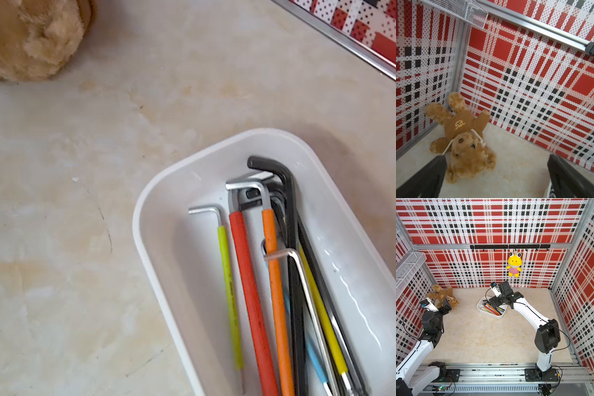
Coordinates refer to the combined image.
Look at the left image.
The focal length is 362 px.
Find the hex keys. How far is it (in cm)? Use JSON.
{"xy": [280, 313], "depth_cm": 31.6}
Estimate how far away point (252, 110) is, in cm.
41.8
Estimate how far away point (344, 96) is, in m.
0.43
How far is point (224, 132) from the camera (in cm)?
40.5
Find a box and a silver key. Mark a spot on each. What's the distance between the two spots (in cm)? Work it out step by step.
Box: at (379, 299), depth ≈ 31.5 cm
Silver key: at (311, 308), depth ≈ 32.2 cm
Difference in the image plane ≈ 5.9 cm
Depth difference = 32.2 − 31.5 = 0.7 cm
Total distance = √(difference in the image plane² + depth difference²) = √(5.9² + 0.7²) = 5.9 cm
